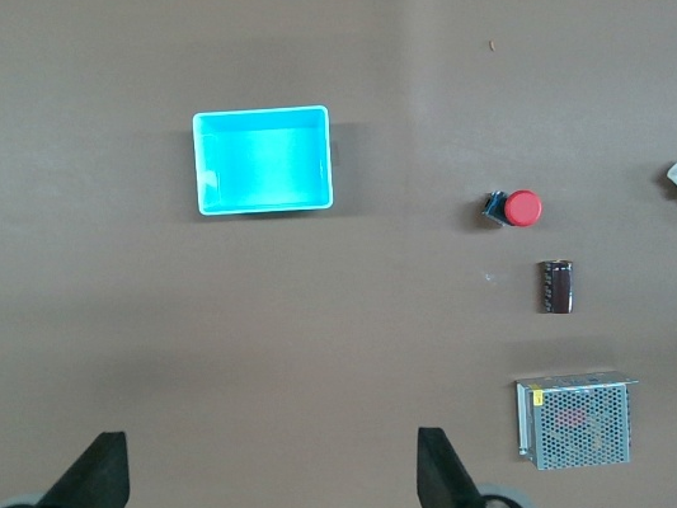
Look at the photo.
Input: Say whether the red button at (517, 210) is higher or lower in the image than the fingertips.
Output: higher
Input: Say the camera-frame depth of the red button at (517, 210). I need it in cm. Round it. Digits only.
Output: 52
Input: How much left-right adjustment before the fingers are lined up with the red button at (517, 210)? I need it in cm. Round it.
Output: right: 23
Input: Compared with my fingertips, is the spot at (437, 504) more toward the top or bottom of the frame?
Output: bottom
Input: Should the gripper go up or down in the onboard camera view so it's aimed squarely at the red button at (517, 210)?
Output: up
